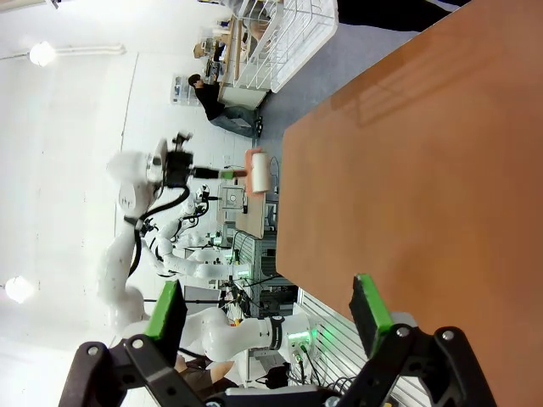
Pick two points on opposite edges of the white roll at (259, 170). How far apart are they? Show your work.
Actual size ≈ 10.4 cm
Endpoints: (259, 152), (261, 191)
Size in the image = √((261 - 259)² + (191 - 152)²) = 39 px
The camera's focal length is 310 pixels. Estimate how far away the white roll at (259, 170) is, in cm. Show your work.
Distance from the camera = focal length · actual size / size in the image = 310 · 10.4 / 39 = 82.7 cm
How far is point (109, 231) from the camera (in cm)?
353.3
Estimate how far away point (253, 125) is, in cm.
414.1
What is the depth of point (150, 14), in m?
2.923
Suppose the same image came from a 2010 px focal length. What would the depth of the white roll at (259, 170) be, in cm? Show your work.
Distance from the camera = focal length · actual size / size in the image = 2010 · 10.4 / 39 = 536.0 cm
